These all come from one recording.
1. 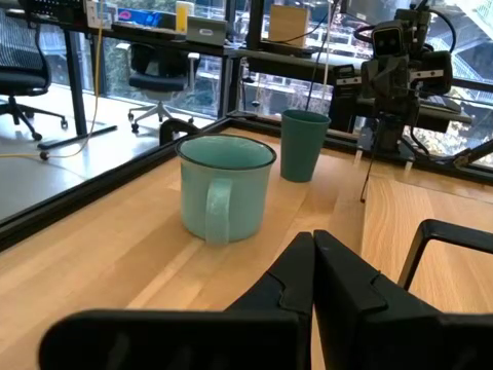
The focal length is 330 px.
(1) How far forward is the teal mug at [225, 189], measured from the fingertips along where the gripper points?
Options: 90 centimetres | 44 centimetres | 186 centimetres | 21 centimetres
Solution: 21 centimetres
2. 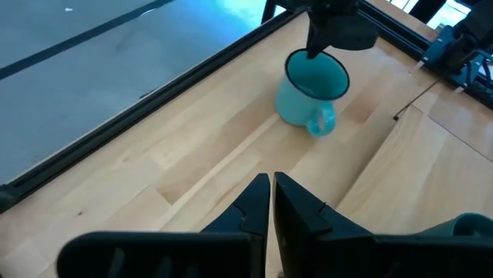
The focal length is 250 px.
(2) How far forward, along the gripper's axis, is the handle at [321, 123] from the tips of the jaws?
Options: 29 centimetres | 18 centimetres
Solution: 29 centimetres
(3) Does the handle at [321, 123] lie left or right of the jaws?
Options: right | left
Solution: right
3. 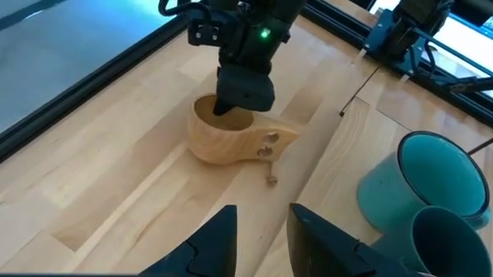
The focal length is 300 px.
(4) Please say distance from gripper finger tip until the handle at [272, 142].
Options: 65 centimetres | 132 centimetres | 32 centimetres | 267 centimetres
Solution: 32 centimetres
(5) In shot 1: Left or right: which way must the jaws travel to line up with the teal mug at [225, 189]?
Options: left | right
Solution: left
